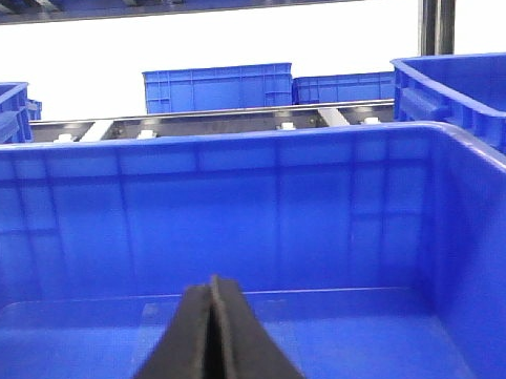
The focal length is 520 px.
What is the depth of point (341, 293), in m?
0.49
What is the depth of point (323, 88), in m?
1.82
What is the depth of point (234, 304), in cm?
10.0
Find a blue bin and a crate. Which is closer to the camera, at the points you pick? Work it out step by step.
Blue bin: pixel (30, 266), depth: about 49.4 cm
Crate: pixel (252, 86), depth: about 150.7 cm
Depths: 49.4 < 150.7
Answer: blue bin
